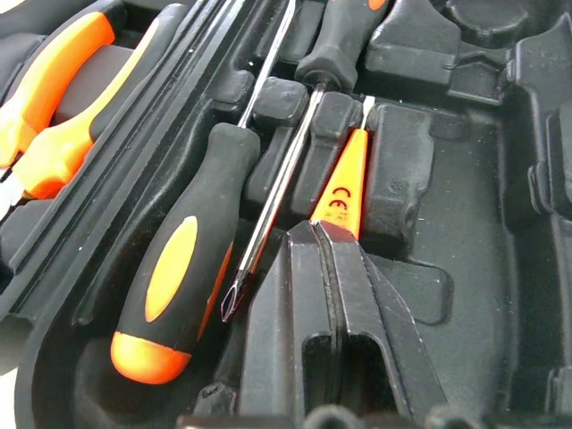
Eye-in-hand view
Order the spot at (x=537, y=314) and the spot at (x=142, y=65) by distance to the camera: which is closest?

The spot at (x=537, y=314)

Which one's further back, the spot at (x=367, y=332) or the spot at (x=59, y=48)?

The spot at (x=59, y=48)

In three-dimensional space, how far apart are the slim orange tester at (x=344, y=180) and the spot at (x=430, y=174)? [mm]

27mm

